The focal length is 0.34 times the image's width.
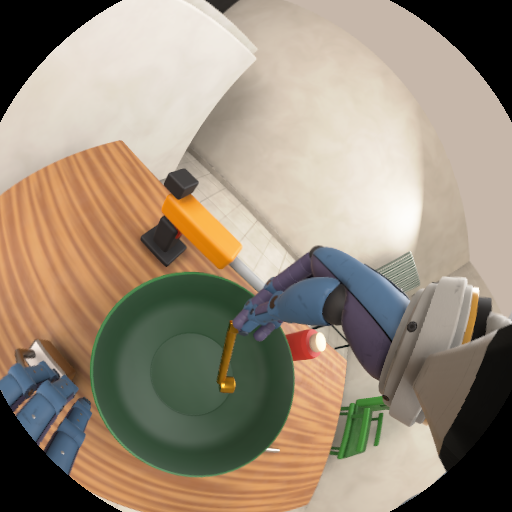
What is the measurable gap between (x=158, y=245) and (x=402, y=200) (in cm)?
231.2

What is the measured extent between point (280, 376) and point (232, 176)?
2.194 m

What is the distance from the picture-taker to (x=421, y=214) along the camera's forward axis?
4.623 ft

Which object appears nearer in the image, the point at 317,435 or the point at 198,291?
the point at 198,291

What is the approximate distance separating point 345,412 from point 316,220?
8.526 feet

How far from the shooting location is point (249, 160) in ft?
6.166

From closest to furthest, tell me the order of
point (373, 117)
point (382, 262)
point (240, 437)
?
point (240, 437) → point (373, 117) → point (382, 262)

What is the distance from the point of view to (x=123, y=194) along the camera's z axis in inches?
15.72

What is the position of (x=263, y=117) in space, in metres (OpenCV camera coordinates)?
(0.084, -1.543, 1.510)

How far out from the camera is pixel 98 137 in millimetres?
479

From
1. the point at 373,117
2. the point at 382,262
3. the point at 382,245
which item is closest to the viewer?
the point at 373,117

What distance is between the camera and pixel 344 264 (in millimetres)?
90

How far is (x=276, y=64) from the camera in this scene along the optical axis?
1046 millimetres

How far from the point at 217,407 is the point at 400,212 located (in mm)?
2379

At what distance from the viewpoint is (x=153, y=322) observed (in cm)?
30.6

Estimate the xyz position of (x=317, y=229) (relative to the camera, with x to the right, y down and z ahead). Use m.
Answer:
(0.783, -0.337, 2.105)

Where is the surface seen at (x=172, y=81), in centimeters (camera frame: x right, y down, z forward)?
(-46.8, -97.9, 53.7)

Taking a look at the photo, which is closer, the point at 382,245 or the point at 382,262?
the point at 382,245

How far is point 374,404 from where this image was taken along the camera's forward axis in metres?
0.926

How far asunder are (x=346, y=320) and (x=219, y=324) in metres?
0.400

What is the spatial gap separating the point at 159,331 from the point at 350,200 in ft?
6.856

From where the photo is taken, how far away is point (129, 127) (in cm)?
61.7

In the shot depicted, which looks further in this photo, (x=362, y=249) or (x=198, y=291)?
(x=362, y=249)
